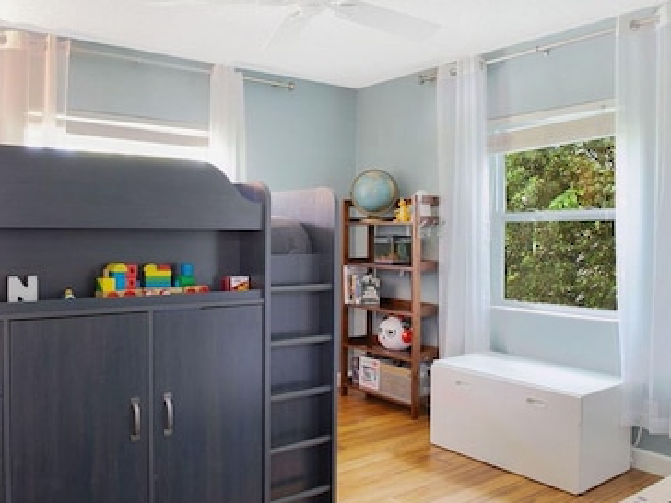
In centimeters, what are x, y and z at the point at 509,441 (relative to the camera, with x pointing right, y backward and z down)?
(91, -326, 100)

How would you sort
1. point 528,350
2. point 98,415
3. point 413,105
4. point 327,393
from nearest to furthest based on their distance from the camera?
1. point 98,415
2. point 327,393
3. point 528,350
4. point 413,105

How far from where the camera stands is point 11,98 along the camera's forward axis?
328 cm

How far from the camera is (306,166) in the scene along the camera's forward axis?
4749 millimetres

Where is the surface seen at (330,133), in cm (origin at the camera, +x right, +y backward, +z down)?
(-5, -488, -96)

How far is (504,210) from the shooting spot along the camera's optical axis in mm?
4091

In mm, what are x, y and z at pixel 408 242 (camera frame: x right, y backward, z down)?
(516, -4390, -68)

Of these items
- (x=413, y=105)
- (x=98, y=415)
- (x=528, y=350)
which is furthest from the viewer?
(x=413, y=105)

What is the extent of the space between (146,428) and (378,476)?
1548mm

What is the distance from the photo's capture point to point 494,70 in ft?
13.1

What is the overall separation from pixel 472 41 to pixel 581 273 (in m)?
1.55

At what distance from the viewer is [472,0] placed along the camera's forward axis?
3.08 metres

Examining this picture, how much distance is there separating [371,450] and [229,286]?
5.65 feet

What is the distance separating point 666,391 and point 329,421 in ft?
5.62

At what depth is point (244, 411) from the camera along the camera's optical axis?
227 cm

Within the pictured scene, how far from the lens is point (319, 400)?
270 cm

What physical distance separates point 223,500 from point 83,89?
267cm

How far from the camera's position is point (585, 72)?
3526 mm

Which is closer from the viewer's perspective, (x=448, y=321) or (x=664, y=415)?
(x=664, y=415)

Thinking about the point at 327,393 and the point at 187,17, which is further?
the point at 187,17

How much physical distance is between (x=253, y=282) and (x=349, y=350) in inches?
101

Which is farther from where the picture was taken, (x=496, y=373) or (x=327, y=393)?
(x=496, y=373)

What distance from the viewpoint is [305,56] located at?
4.04 metres
